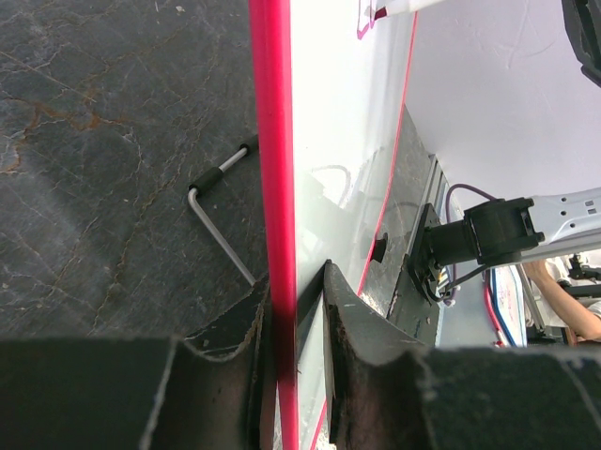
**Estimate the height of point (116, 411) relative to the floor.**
Its height is 15.3 centimetres.

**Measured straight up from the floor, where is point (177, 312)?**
Its height is 0.0 centimetres.

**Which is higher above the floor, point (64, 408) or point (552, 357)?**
It's point (552, 357).

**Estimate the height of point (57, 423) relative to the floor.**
Its height is 15.1 centimetres.

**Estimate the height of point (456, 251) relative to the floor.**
It's 4.5 centimetres up.

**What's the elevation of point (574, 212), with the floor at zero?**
Its height is 19.6 centimetres.

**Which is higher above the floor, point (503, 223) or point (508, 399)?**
It's point (508, 399).

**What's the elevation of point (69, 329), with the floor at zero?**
It's 0.0 centimetres up.

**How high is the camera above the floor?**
It's 18.6 centimetres up.

